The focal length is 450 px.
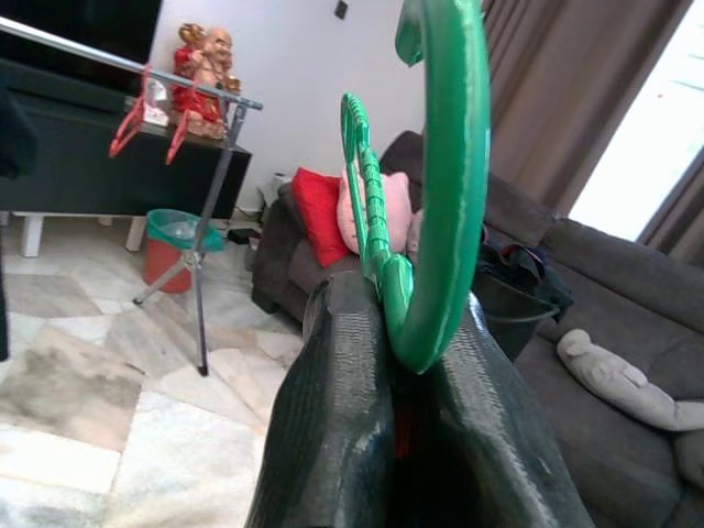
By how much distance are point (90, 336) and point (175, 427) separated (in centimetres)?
37.8

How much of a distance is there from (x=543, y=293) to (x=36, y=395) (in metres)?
1.179

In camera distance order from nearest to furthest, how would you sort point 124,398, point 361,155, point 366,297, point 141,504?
point 366,297, point 361,155, point 141,504, point 124,398

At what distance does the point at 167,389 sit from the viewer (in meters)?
1.211

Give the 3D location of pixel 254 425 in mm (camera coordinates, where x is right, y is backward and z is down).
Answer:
(-280, -1251, 458)

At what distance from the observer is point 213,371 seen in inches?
53.65

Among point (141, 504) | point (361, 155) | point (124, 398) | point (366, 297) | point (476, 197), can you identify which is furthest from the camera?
point (124, 398)

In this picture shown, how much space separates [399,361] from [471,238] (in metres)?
0.021

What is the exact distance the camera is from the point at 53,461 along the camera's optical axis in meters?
0.915

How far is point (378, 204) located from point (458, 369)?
2.51 inches

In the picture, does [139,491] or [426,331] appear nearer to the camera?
[426,331]

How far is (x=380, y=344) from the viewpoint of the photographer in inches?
2.52

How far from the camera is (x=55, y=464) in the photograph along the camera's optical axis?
0.910 m

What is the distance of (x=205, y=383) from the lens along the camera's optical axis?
4.262 ft

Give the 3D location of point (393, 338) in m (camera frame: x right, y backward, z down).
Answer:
(0.006, -0.065, 0.011)

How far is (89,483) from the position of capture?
0.907 m

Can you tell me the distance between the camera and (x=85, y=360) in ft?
3.817

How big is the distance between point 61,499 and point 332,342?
1.077 metres

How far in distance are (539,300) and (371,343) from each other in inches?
39.26

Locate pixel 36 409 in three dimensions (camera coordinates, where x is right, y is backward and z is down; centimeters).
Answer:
(-71.0, -99.0, 32.9)

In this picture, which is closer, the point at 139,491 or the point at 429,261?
the point at 429,261

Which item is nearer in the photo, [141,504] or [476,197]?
[476,197]

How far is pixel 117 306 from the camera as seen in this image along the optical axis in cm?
140.2
